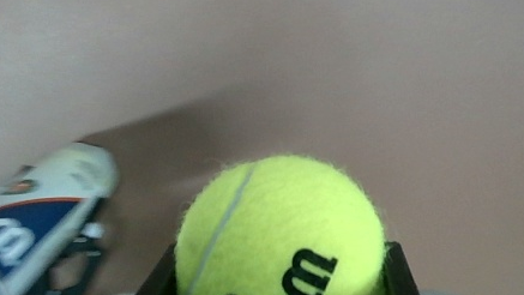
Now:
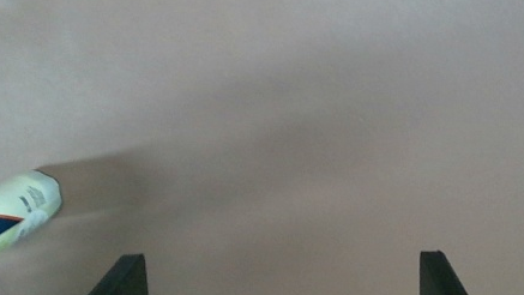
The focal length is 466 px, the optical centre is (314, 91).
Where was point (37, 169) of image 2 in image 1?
[81, 140]
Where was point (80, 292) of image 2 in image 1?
[149, 273]
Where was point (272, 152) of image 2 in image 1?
[370, 88]
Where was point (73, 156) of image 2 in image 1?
[122, 118]
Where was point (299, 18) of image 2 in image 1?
out of view
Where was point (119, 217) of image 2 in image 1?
[187, 184]
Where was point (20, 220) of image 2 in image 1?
[79, 202]
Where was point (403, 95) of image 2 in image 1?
out of view
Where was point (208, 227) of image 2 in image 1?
hidden
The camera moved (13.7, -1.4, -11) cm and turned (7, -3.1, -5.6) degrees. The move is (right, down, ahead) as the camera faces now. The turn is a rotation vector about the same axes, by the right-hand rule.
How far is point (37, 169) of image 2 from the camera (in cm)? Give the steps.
In image 1: (81, 140)
Lens distortion: small
With the camera's turn undone = (81, 140) rotated by (-7, 3.1, 5.6) degrees = (102, 175)
Disparity in x = 102 - 37 = 65 px
Pixels from centre = 102 - 314 = -212 px
Depth = (focal length * move right - pixels from centre * move ahead) / disparity = (466 * 13.7 - (-212) * (-11)) / 65 = (6384.2 - 2332) / 65 = 4052.2 / 65 = 62.3 cm
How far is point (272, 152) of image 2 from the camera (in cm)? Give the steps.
In image 1: (370, 88)
Lens distortion: small
With the camera's turn undone = (370, 88) rotated by (-7, 3.1, 5.6) degrees = (393, 152)
Disparity in x = 393 - 272 = 121 px
Pixels from centre = 393 - 314 = 79 px
Depth = (focal length * move right - pixels from centre * move ahead) / disparity = (466 * 13.7 - 79 * (-11)) / 121 = (6384.2 - (-869)) / 121 = 7253.2 / 121 = 59.9 cm
